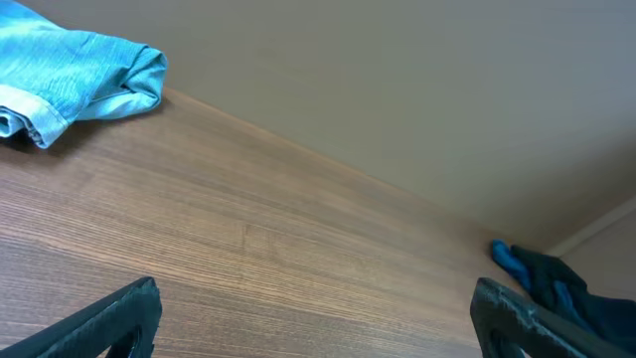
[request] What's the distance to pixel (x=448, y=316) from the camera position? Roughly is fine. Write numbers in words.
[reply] Four hundred fifty millimetres.
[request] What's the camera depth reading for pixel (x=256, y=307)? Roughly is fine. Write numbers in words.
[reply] Three hundred millimetres.
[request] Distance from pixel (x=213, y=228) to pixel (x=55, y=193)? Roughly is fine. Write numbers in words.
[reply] One hundred forty-three millimetres.
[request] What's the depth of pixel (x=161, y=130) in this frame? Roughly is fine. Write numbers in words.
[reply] Four hundred thirty-eight millimetres.
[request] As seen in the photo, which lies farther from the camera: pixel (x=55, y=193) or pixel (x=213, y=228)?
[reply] Pixel (x=213, y=228).
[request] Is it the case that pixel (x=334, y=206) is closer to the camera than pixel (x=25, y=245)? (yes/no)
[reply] No.
